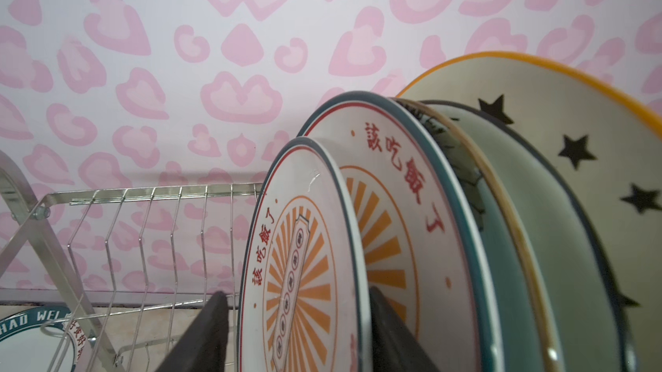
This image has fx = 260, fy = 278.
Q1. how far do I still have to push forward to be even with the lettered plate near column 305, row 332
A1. About 1.9 cm, forward only.

